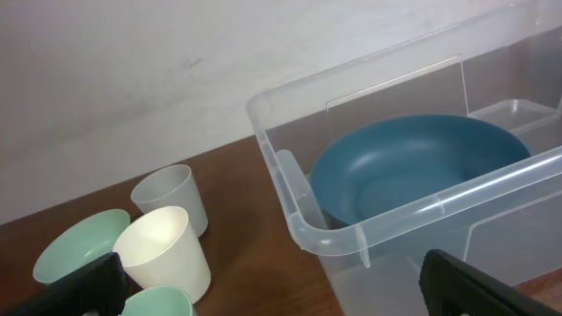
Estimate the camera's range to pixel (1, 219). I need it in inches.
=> 24.0 inches
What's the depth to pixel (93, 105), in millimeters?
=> 546 millimeters
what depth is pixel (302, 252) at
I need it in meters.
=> 0.331 meters
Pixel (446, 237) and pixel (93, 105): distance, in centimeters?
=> 58.3 centimeters
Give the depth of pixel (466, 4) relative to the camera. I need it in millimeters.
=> 595 millimeters
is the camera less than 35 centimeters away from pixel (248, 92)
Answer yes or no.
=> No
